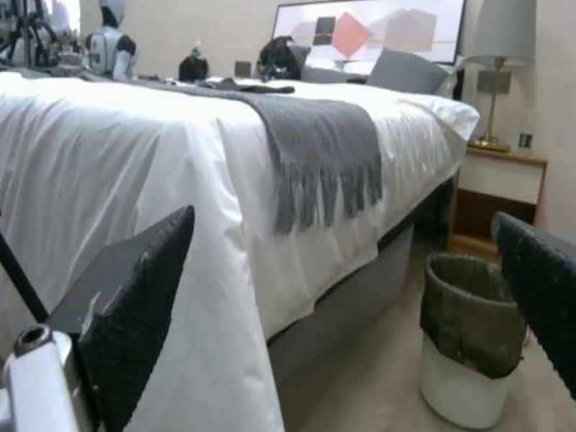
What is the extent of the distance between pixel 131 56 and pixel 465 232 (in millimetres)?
2320

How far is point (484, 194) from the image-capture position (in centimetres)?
169.4

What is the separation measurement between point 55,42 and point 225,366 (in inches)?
131.05

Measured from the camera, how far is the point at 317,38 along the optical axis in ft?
7.83

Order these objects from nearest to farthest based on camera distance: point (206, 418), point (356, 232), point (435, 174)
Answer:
point (206, 418) < point (356, 232) < point (435, 174)

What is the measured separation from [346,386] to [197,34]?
9.261ft

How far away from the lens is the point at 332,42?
7.635 feet

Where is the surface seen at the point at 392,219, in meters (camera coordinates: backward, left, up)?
(-1.059, -0.317, -0.009)

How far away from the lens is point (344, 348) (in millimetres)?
1029

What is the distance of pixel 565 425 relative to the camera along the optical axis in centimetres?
84.3

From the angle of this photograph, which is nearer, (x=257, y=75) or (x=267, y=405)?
(x=267, y=405)

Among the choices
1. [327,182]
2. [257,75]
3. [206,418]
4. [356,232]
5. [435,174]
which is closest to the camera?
[206,418]

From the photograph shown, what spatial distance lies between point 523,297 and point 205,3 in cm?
327.6

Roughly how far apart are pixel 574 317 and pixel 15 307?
85.0cm

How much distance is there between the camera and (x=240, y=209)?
488mm

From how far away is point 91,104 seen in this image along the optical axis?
56.5 cm

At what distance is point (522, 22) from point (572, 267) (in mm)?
1984

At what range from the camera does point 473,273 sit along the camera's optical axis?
3.069ft

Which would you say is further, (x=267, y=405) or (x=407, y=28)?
(x=407, y=28)

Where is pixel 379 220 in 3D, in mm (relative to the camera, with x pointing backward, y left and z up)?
(-904, -237, -9)

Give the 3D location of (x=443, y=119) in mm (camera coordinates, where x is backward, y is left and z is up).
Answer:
(-1504, -680, 314)

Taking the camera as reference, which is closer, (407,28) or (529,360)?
(529,360)

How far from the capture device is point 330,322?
3.214ft
